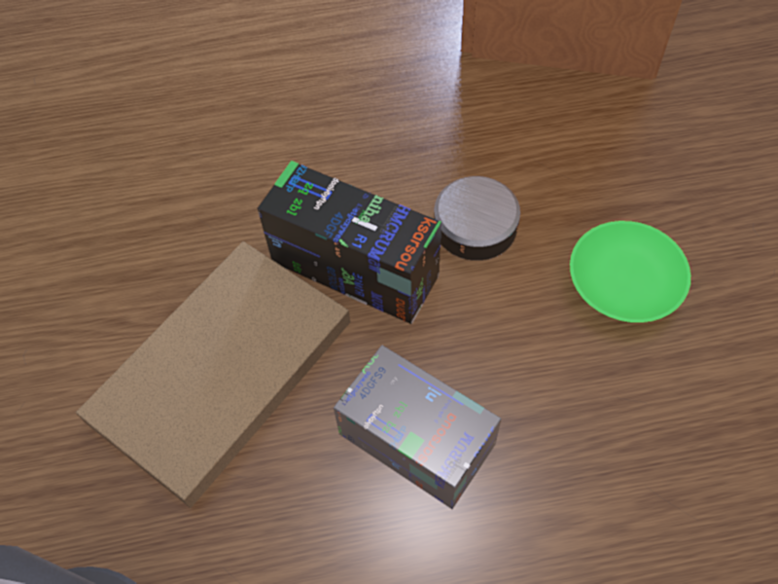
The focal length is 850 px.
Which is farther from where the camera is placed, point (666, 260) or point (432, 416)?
point (666, 260)

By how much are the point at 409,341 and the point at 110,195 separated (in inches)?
14.32

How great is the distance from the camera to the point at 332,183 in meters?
0.787

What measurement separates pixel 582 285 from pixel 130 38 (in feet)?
2.016

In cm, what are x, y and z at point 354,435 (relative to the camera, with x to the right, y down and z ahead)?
(-3.0, 12.4, 73.5)

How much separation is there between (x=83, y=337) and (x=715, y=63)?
751mm

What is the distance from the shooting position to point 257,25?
40.50 inches

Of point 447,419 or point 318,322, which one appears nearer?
point 447,419

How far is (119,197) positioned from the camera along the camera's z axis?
905 mm

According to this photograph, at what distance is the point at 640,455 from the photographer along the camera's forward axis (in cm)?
74.7

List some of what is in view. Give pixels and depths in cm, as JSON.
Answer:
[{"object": "box", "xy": [215, 372], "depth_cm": 77.1}]

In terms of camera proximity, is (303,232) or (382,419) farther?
(303,232)

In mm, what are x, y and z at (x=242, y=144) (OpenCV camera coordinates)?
(-161, -162, 936)

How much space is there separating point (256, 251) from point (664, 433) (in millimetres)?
417

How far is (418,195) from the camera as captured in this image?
2.936 feet

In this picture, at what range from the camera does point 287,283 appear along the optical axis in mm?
815

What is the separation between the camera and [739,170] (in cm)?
89.9

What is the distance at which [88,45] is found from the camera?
1.021m
